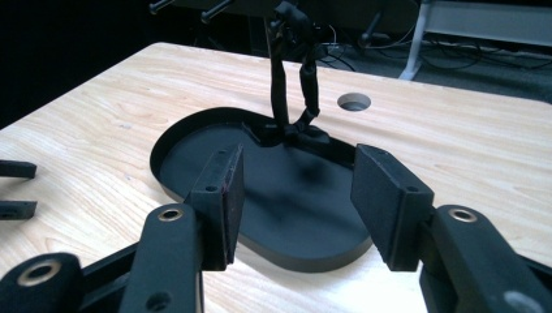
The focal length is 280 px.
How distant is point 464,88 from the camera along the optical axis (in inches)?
56.62

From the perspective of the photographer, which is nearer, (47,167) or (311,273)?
(311,273)

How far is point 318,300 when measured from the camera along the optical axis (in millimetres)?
240

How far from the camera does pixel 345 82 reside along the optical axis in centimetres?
47.4

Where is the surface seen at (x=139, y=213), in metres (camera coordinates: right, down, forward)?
(-0.159, 0.067, 0.331)

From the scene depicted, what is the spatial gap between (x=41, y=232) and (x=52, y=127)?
0.244 meters

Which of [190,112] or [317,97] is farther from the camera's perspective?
[190,112]

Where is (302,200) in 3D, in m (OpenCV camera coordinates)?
(0.030, 0.048, 0.311)

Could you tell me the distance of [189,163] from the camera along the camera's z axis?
37.8cm

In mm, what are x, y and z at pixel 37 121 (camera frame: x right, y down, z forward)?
(-434, -62, 511)

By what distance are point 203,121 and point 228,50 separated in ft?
4.659

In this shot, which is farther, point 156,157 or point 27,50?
point 27,50

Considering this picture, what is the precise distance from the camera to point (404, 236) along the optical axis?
0.075 meters

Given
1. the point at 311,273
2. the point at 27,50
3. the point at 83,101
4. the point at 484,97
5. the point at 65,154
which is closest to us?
the point at 311,273

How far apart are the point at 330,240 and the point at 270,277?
0.066 meters

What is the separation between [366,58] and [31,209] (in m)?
1.788

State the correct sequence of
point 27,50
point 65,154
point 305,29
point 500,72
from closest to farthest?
point 305,29
point 65,154
point 27,50
point 500,72

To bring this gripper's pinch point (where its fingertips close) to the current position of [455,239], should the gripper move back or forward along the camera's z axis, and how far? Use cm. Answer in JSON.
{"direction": "back", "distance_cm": 5.4}

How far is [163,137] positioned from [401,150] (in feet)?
1.018

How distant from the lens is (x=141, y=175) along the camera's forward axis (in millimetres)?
377

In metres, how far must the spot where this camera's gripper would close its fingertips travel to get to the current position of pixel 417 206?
0.049

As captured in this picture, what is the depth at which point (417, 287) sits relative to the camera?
0.778 feet

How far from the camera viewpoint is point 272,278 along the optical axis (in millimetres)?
258

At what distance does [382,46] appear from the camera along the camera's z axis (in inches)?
71.51

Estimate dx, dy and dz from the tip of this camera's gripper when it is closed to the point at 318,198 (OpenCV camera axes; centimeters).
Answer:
(3.8, 4.0, 19.8)

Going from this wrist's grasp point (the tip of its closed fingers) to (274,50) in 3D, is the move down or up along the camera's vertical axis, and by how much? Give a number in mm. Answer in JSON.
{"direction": "up", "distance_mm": 100}

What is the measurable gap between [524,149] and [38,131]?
0.722m
